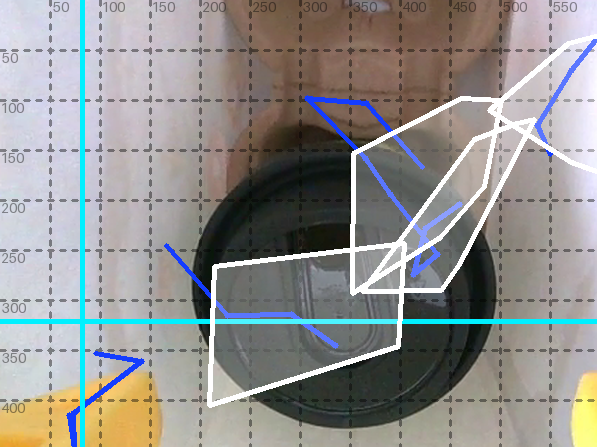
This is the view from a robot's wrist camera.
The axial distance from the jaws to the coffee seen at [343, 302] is 0.05 m.
